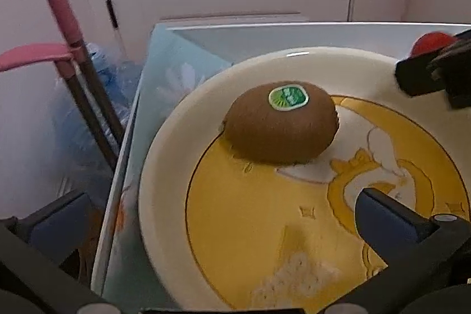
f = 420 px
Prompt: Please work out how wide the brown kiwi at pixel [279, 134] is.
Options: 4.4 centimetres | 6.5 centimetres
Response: 6.5 centimetres

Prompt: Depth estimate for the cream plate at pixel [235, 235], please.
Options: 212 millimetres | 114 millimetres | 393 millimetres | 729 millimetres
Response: 212 millimetres

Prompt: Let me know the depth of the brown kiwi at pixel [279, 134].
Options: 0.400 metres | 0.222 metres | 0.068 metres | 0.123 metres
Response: 0.222 metres

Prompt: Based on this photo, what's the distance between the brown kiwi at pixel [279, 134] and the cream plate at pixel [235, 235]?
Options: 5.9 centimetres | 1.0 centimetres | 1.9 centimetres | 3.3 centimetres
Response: 5.9 centimetres

